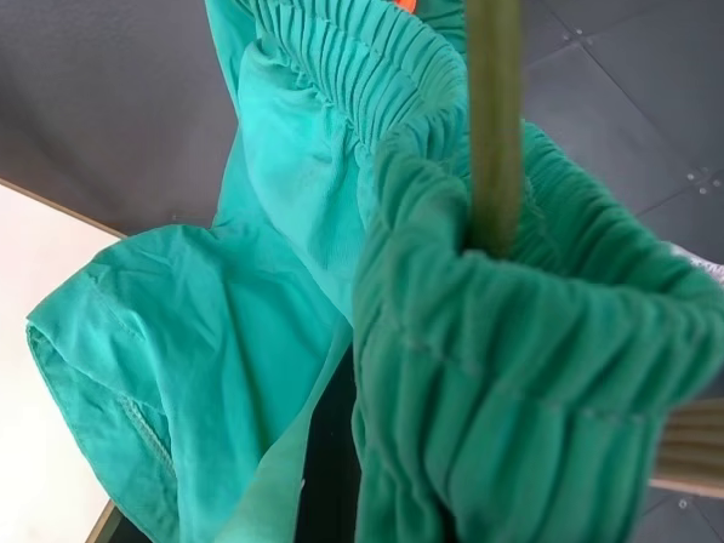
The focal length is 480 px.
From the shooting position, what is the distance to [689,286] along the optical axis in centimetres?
5.9

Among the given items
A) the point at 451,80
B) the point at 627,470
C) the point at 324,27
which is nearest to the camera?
the point at 627,470

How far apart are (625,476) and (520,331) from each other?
0.018 metres

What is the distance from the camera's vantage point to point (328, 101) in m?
0.127

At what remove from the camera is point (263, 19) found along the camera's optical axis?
0.130 metres

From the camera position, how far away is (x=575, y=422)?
5.1 centimetres

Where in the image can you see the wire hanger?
(494,108)

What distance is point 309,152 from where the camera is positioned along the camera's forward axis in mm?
132

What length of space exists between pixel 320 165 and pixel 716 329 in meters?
0.098

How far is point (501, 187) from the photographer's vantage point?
59mm

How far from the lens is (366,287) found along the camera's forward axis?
62mm

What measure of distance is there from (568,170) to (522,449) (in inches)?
1.81

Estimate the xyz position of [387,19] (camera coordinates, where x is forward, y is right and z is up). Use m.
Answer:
(0.108, 0.006, 0.058)

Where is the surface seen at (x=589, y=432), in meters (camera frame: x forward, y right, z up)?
(0.051, 0.024, -0.017)

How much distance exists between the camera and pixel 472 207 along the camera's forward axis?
61 millimetres

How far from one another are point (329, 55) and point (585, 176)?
2.84 inches

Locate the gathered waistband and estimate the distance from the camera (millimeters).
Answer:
[503, 338], 52 millimeters

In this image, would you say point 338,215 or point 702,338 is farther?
point 338,215

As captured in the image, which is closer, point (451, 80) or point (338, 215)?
point (451, 80)
